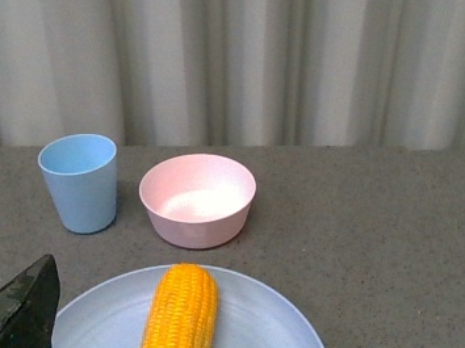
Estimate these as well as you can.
Length of the cup at [82, 180], in m?
Answer: 0.104
More than 0.11 m wide: is that true of the cup at [82, 180]? (Y/N)
Answer: N
Please report the distance between the lens and the cup at [82, 180]. Measure in m.
Answer: 0.500
